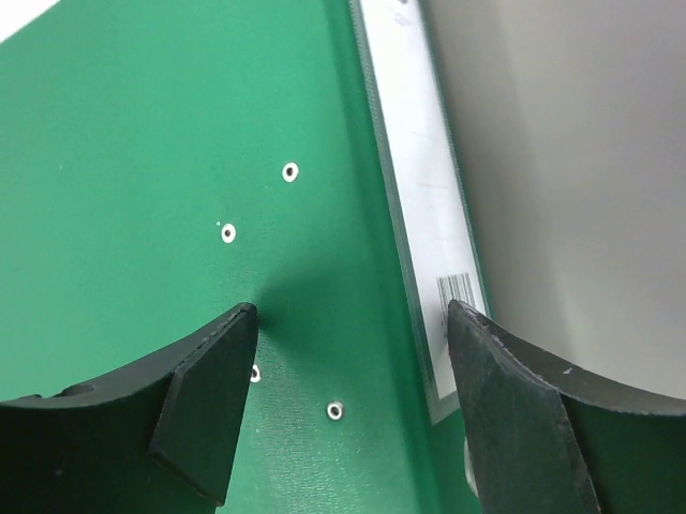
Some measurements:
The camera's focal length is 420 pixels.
(1) Quick one: depth of the spot at <555, 413>? Answer in cm. No need to be exact. Spell it out.
Solution: Seven centimetres.
(2) Find the real distance, not the image one, between the spot at <538, 466> and the spot at <660, 120>. Answer in cm. No need to be exact. Spell it out.
Solution: Thirteen centimetres.
(3) Which of these is closer to the viewer: the spot at <565, 402> or the spot at <178, 24>?
Solution: The spot at <565, 402>.
(4) how far away is the spot at <407, 273> from the spot at <43, 303>
Answer in cm. No need to be exact. Spell it out.
Solution: Nineteen centimetres.
(5) How far does the spot at <660, 120> lie from the point of view of this shot? Answer in cm. No need to be exact. Spell it out.
Solution: Fifteen centimetres.
(6) What's the range from the camera to the spot at <538, 466>? Answer in cm. No need to be exact. Spell it out.
Solution: Eight centimetres.
(7) How far is the spot at <565, 402> from the spot at <178, 24>? Answer in cm. No need to be exact. Spell it out.
Solution: Eighteen centimetres.
(8) which one closer to camera, the spot at <43, 303> or the spot at <407, 273>?
Solution: The spot at <407, 273>.
